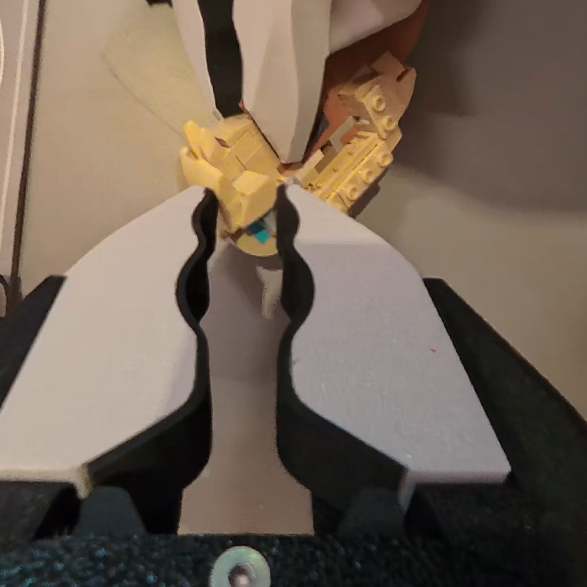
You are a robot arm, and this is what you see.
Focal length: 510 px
Tell me how far into the scene the grey bench at (494, 284) sits, measured from the camera. Measure in inches. No need to be exact. Tell me briefly.

Approximately 9in.

What's the distance from my viewpoint to the surface at (14, 507)? Measure in inches. No need to be exact. Answer in a sentence.

The depth is 2in.

Which object has the greater depth, the surface at (334, 223) or the surface at (30, 257)? Tell me briefly.

The surface at (30, 257).

Depth comparison between the surface at (516, 0) and the surface at (343, 370): which is farther? Tell me briefly.

Farther: the surface at (516, 0)

What's the distance to the surface at (67, 7) from the camera position? Measure in inches. No need to be exact. Tell me briefly.

7in from the camera.

distance camera the surface at (269, 157)
Measure in inches. No need to be exact. Tell me briefly.

Depth: 6in.

Now find how far the surface at (30, 257) is from the grey bench at (494, 284). Measure in inches. No need to be exact. Answer in a sentence.

It's about 8in.

what is distance between the surface at (269, 157) and the surface at (516, 0)
Measure in inches. No need to be exact. Answer in a sentence.

The distance is about 5in.

